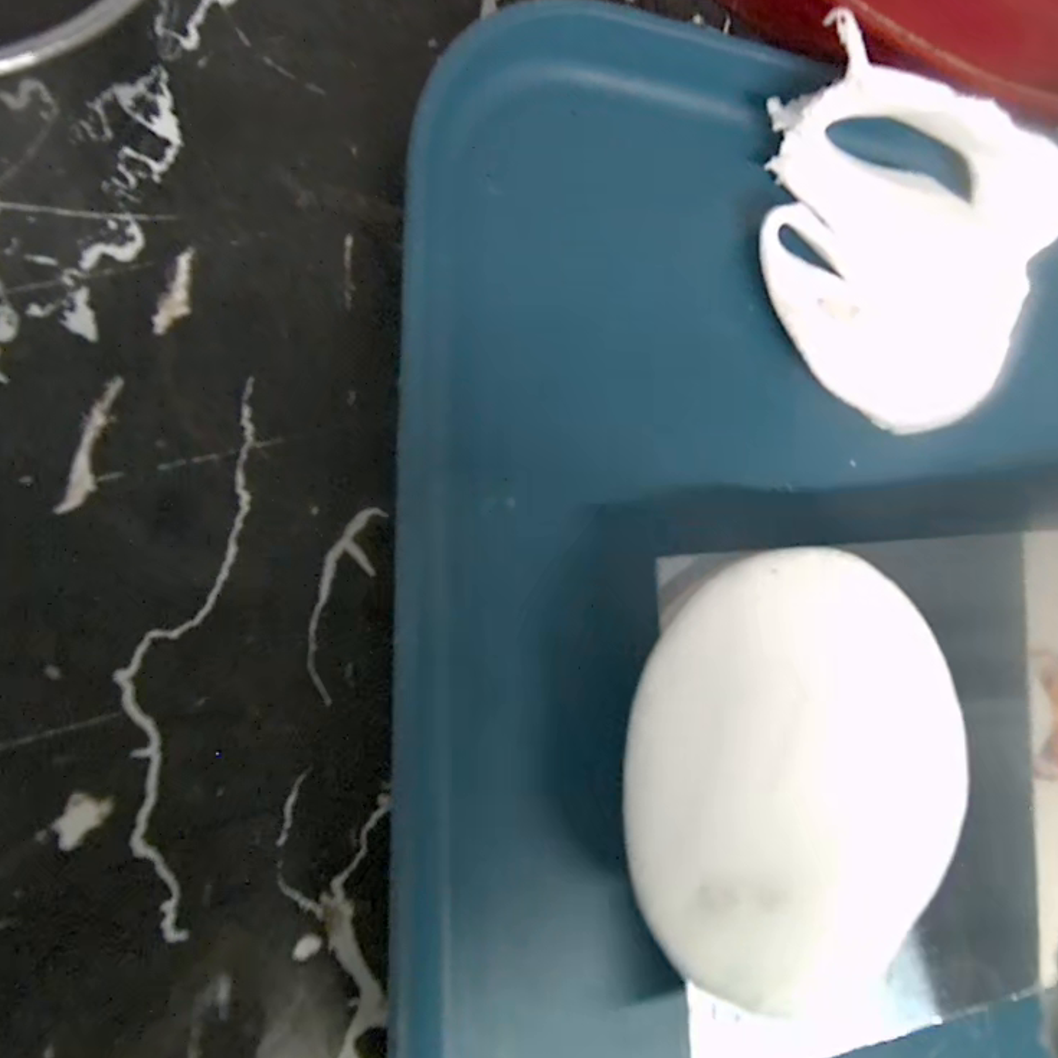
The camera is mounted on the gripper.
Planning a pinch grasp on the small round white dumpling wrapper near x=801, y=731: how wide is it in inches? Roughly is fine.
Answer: about 2 in
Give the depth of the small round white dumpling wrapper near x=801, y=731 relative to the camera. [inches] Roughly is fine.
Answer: about 5 in
